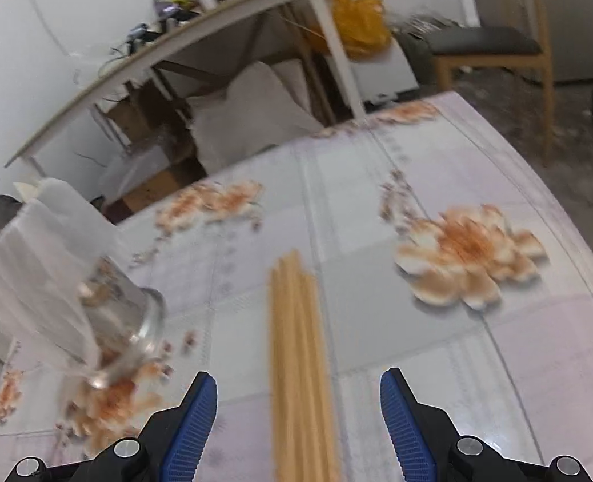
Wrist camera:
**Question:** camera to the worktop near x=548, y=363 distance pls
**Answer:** Close to 14.9 centimeters.

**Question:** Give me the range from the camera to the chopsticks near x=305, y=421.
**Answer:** 17.9 centimeters or so.

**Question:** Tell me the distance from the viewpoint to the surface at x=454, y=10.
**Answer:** Approximately 155.4 centimeters.

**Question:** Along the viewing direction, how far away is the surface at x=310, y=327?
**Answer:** It's 23.0 centimeters away.

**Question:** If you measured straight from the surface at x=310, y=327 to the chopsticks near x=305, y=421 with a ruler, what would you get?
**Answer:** It comes to 6.7 centimeters.

